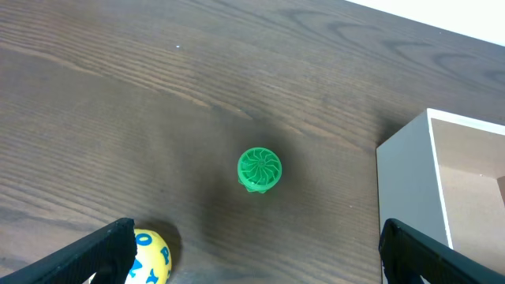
If I poke the yellow ball at (151, 268) on its right side, will it slide toward the centre of the photo? Answer: no
To correct an aim that landed on the yellow ball at (151, 268) when the green round toy at (260, 166) was the target, which way in the image should it move, right or left? Answer: right
If this photo were flipped upside down, would the yellow ball at (151, 268) appear above the green round toy at (260, 166)? Answer: yes
